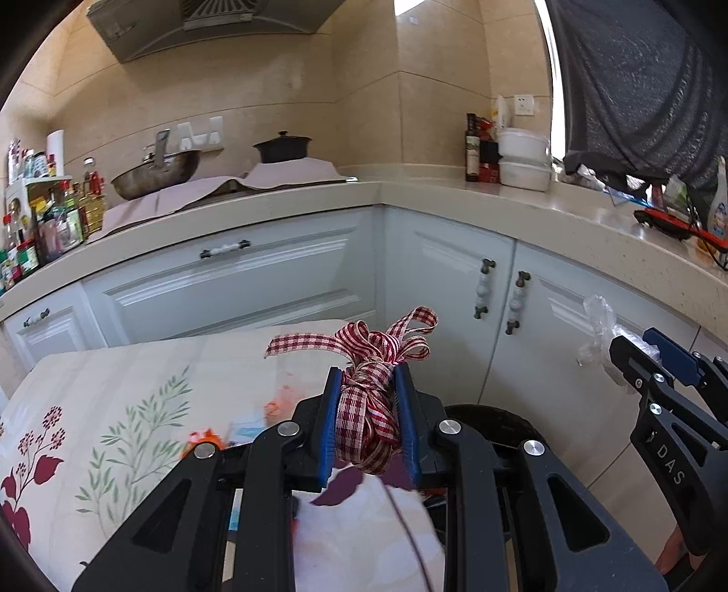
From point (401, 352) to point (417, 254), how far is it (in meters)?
0.558

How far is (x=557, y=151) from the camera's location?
0.702 m

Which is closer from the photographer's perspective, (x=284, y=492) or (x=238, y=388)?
(x=284, y=492)

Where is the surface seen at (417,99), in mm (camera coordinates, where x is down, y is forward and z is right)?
(-633, 677, 151)

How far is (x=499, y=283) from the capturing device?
0.458 meters

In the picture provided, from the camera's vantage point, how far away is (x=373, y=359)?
11.7 centimetres

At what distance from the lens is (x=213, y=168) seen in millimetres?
876

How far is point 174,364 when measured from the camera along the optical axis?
319mm

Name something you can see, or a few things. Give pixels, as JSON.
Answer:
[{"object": "floral-cloth table", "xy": [114, 400]}]

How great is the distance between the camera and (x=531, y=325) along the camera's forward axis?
1.383 ft

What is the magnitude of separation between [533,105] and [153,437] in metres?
1.257

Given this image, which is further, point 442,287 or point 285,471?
point 442,287

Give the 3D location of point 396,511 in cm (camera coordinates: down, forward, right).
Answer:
(15.3, 16.7, 2.2)

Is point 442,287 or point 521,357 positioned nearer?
point 521,357

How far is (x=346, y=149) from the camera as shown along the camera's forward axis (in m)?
1.011

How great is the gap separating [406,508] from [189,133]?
117.1cm

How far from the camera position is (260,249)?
601 mm

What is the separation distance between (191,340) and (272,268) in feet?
0.993
